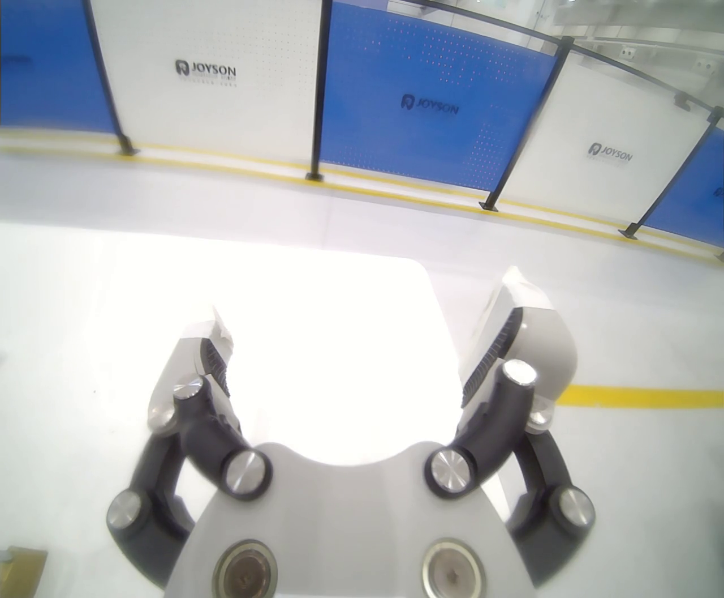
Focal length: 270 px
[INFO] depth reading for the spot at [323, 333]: 0.34 m
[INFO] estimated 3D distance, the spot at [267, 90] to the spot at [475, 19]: 1.28 m
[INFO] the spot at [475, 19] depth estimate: 1.41 m
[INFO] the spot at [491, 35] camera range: 1.45 m
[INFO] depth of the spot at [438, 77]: 1.60 m
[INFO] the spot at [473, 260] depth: 1.62 m
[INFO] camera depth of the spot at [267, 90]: 1.66 m
